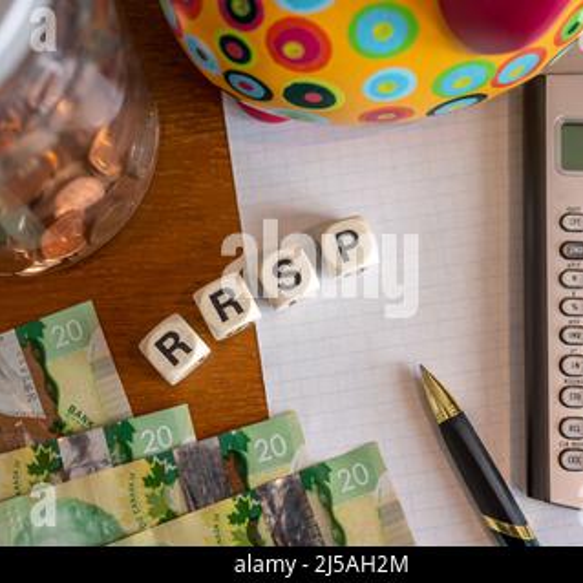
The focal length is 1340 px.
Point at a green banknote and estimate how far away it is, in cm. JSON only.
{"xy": [298, 510], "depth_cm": 44.6}
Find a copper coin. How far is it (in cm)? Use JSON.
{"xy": [77, 196], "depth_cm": 43.4}
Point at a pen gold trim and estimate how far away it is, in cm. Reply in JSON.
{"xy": [439, 399], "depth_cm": 44.8}
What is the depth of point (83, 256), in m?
0.446
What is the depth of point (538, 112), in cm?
45.5
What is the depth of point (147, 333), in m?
0.446
